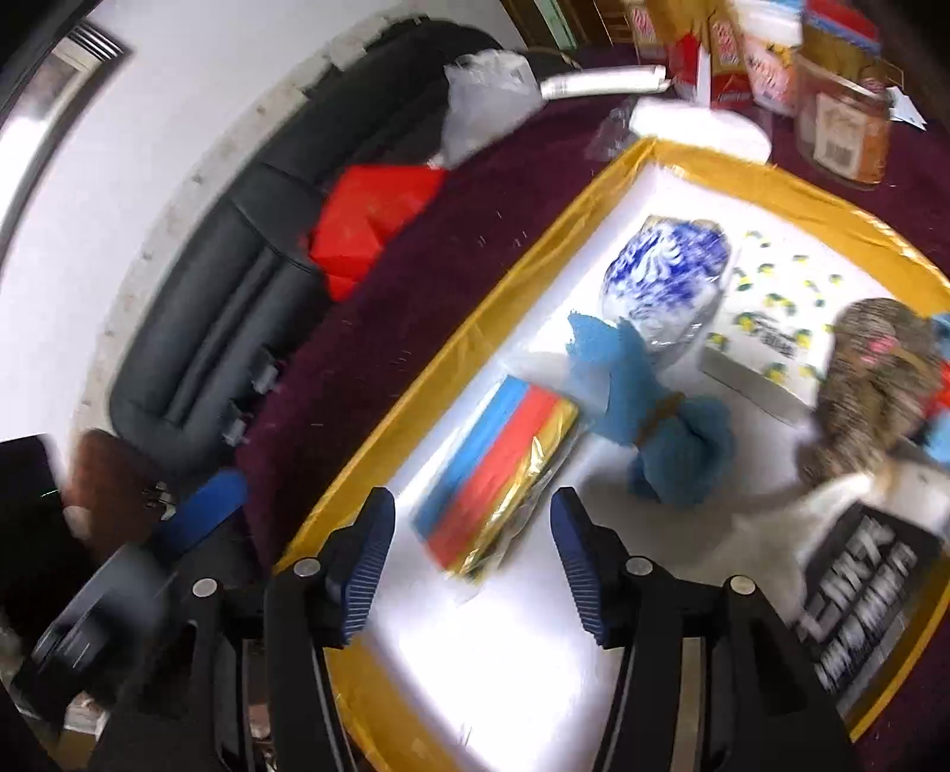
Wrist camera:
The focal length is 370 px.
From this vantage point, how far off is the striped pack? [mm]
Answer N/A if you can't see it.
135
